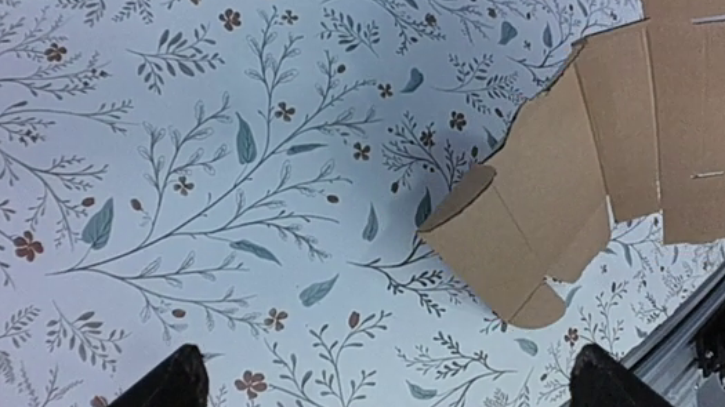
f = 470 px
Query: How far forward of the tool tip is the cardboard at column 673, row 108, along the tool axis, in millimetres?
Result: approx. 208 mm
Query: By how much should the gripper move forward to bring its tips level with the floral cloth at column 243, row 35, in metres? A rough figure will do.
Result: approx. 0.26 m
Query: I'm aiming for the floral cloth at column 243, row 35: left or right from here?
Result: left
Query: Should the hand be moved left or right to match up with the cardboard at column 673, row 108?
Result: right
